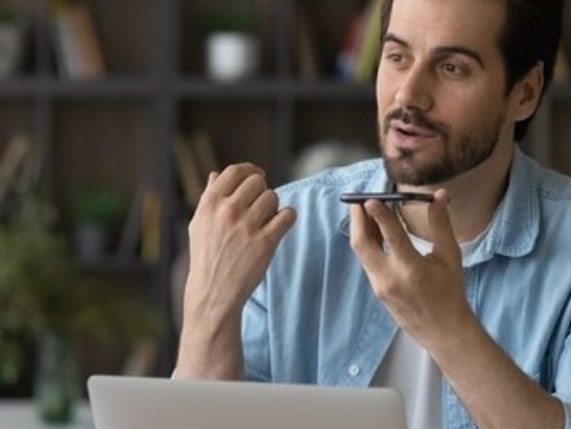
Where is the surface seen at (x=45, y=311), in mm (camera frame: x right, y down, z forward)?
(-638, 257, 8449)

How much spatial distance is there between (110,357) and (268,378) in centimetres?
739

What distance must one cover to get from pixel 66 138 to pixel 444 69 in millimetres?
7473

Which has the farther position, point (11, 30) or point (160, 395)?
point (11, 30)

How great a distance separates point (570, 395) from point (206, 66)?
24.9 ft

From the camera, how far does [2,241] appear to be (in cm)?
870

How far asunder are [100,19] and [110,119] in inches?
13.5

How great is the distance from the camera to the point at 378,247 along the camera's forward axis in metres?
3.11

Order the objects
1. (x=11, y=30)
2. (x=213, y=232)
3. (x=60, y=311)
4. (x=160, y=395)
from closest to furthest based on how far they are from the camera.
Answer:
(x=160, y=395)
(x=213, y=232)
(x=60, y=311)
(x=11, y=30)

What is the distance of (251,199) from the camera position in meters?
3.34

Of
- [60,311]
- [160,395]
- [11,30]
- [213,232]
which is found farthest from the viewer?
[11,30]

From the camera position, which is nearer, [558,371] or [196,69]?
[558,371]

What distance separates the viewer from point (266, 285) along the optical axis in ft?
12.1

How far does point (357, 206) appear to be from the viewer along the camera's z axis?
3122 mm

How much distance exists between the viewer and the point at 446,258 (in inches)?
121

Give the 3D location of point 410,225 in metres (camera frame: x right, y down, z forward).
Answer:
(0.15, 0.01, 3.70)

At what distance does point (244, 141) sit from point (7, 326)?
1.67 m

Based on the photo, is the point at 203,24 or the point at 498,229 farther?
the point at 203,24

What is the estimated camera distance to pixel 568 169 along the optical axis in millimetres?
11038

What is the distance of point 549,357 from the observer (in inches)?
139

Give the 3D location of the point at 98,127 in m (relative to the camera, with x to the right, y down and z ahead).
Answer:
(-0.64, -0.30, 10.90)

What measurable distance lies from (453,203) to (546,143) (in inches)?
289

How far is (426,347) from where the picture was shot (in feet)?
10.2
